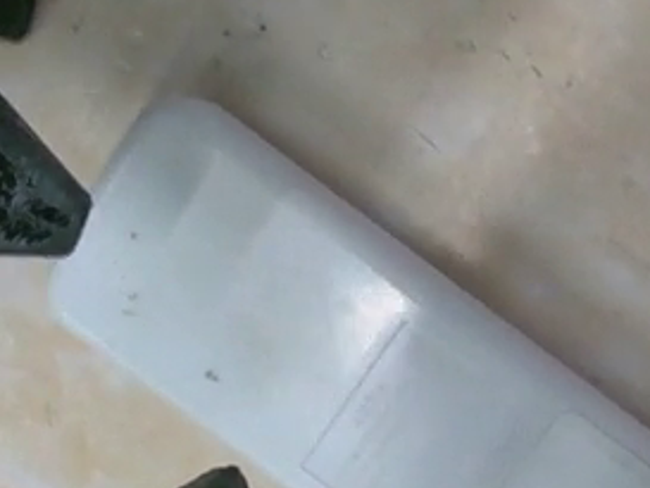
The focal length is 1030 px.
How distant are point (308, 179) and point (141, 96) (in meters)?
0.044

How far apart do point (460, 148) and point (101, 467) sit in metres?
0.110

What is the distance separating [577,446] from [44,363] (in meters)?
0.122

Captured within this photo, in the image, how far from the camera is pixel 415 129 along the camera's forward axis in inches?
8.27

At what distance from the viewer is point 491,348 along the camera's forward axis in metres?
0.195

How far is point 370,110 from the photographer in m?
0.213

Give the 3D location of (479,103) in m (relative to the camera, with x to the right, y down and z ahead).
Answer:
(0.031, -0.028, 0.205)

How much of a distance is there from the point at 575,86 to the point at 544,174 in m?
0.018

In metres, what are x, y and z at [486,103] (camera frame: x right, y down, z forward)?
(0.032, -0.028, 0.205)

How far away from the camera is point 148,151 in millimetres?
209

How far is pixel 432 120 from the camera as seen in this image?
0.209 m

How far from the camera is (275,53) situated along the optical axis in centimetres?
21.7

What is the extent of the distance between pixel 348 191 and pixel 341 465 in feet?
0.182

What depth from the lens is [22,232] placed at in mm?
177

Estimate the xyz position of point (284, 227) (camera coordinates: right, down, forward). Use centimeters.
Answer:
(-0.7, -0.3, 20.2)

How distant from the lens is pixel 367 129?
0.213 meters

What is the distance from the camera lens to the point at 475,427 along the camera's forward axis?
19.5 cm

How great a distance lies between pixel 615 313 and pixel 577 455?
0.031 meters
